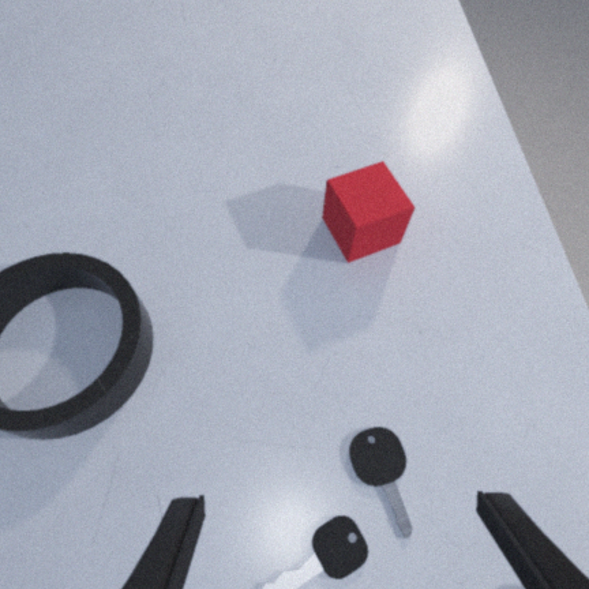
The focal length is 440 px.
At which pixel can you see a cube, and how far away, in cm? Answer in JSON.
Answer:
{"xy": [366, 210], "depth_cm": 24.2}

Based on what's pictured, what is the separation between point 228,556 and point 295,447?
56mm

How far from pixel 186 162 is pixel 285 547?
9.43 inches

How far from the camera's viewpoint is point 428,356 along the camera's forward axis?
0.799ft

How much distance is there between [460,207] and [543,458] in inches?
6.15

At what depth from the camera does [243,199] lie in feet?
0.954

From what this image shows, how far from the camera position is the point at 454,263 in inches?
10.67

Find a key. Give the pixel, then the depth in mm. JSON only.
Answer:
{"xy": [323, 558], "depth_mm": 196}

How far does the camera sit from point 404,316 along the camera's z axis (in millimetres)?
254

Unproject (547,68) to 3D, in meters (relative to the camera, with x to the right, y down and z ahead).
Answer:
(0.777, -0.692, 1.367)

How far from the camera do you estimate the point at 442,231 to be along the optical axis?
0.282 meters

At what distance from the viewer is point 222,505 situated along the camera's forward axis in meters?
0.208

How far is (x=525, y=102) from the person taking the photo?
129.6 centimetres

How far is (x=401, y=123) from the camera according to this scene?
1.067 ft

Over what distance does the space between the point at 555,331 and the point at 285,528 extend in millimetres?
182

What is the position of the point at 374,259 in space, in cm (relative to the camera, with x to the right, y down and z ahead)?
(4.9, -2.1, 27.1)
